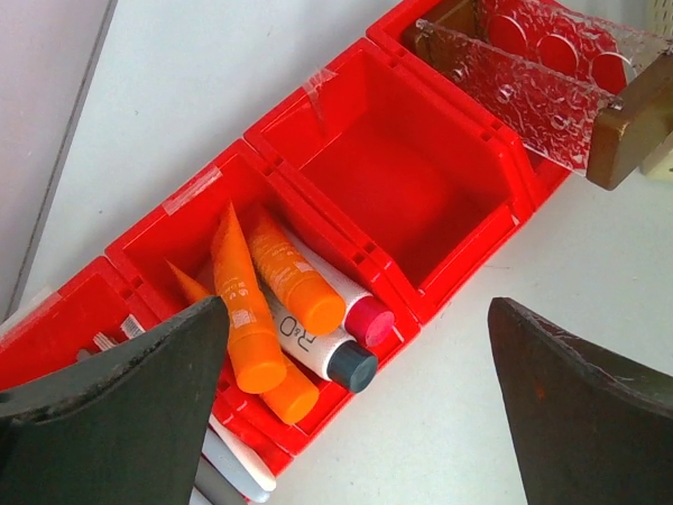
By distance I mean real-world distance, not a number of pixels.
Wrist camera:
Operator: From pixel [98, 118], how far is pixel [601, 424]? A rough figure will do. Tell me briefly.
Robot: About 487 mm, straight-line.
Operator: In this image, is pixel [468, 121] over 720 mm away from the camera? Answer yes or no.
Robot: No
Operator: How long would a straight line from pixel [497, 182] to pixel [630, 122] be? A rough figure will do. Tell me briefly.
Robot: Around 95 mm, point to point.
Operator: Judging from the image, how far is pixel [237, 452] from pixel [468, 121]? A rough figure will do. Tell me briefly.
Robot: Roughly 260 mm in a straight line.
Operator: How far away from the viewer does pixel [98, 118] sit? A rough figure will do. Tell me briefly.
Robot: Around 456 mm.
